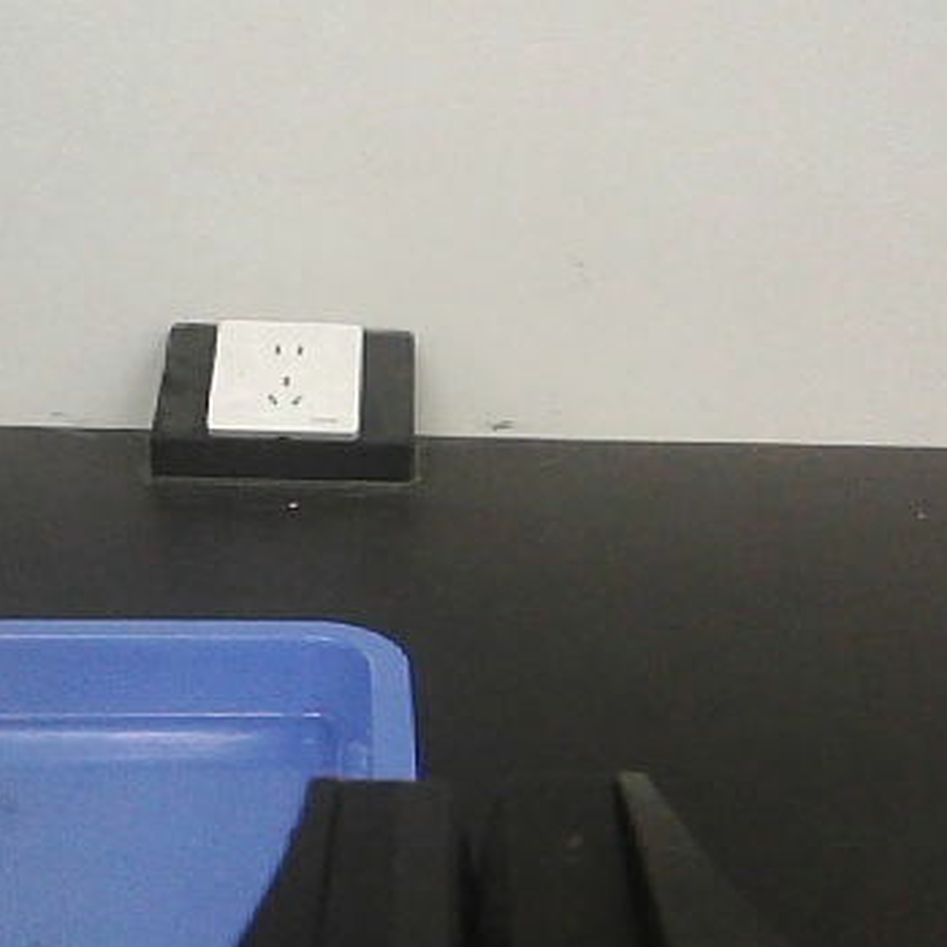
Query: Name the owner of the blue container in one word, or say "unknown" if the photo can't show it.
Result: Unknown
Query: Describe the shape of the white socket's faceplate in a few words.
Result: Roughly square, with flat sides
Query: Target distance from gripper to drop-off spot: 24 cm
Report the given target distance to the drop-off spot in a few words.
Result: 24 cm from the gripper
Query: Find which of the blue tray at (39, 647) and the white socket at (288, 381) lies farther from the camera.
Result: the white socket
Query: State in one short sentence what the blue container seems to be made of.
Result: It seems to be made of plastic.
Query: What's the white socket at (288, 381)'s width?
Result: approx. 8.8 cm
